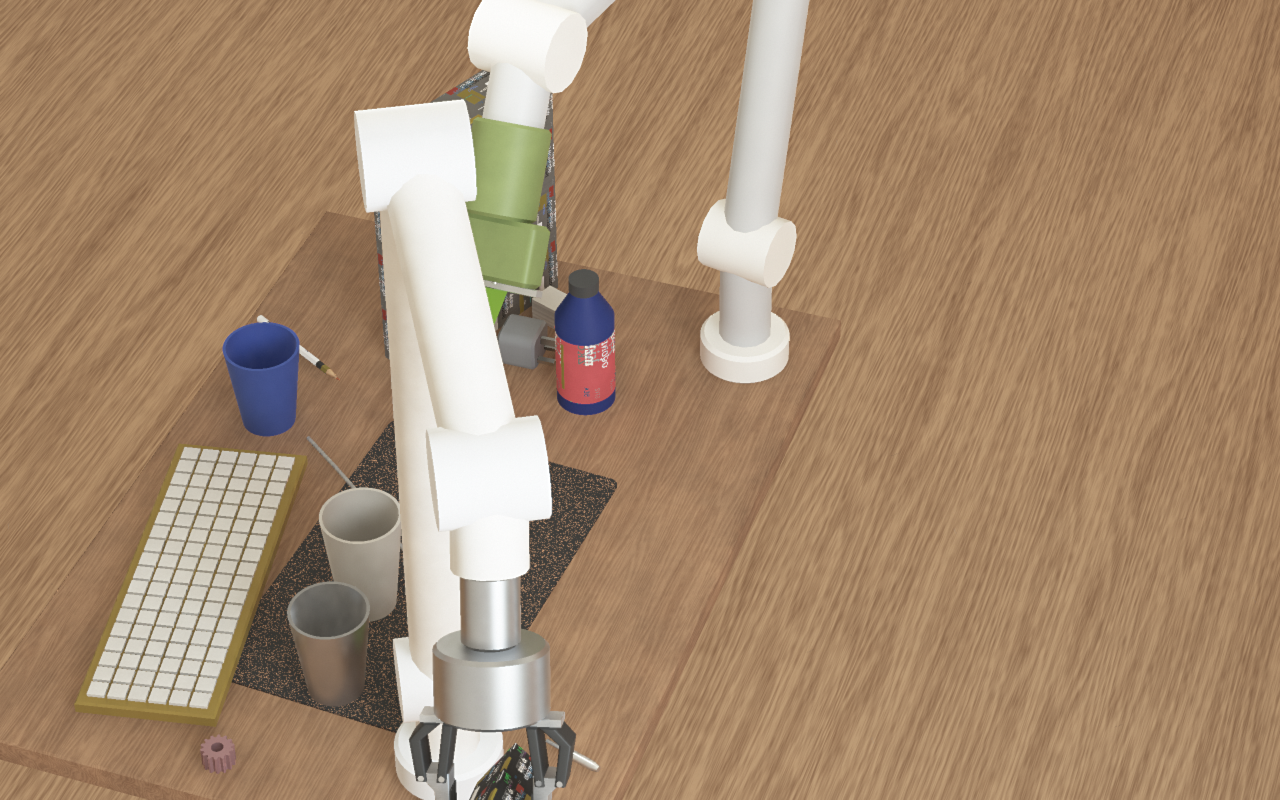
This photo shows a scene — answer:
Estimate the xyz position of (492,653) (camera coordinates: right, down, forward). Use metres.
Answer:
(-0.104, 0.179, 2.134)

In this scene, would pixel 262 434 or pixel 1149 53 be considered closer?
pixel 262 434

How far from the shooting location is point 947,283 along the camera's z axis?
4.366m

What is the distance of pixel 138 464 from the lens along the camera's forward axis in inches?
160.49

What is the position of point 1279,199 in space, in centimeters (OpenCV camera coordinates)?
(95.5, -29.9, 451.5)

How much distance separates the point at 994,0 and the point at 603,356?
6.966 feet

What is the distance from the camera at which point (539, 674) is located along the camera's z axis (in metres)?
2.136

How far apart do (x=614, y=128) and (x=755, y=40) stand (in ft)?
5.869

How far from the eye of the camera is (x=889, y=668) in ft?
12.392

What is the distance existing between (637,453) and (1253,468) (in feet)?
4.435

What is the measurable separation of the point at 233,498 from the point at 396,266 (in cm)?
75.6

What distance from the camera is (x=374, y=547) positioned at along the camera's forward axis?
8.976 ft

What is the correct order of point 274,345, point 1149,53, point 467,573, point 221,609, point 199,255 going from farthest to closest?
point 1149,53, point 199,255, point 274,345, point 221,609, point 467,573

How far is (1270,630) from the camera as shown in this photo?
12.547ft

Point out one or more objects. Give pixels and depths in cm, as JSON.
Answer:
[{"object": "keyboard", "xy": [193, 586], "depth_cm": 282.4}]

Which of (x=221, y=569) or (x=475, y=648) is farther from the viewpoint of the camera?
(x=221, y=569)

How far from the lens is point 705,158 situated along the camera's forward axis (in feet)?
15.099

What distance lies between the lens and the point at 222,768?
8.745ft
